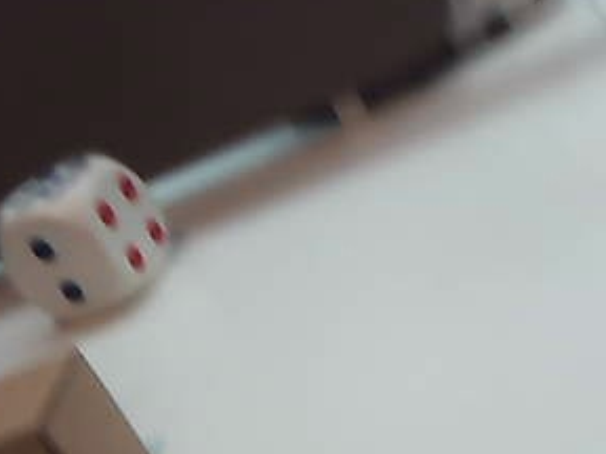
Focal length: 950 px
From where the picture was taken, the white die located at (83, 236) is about 23.8 in away.
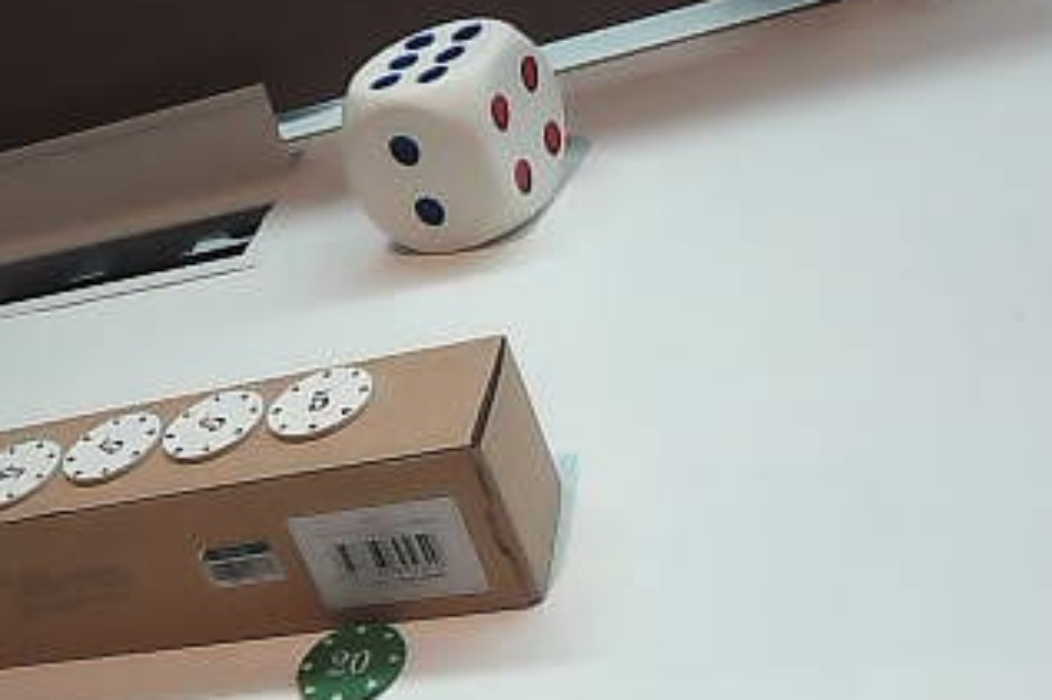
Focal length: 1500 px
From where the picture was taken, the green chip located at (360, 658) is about 20.0 in away.
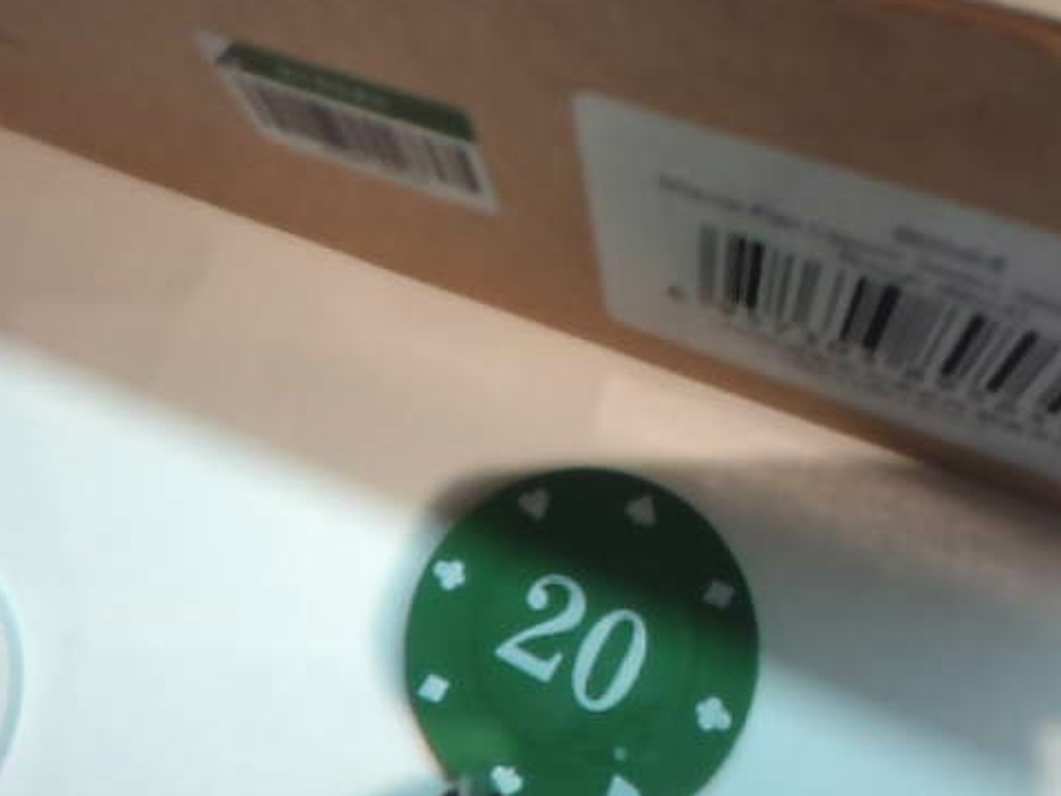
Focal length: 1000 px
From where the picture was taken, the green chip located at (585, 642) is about 4.3 in away.
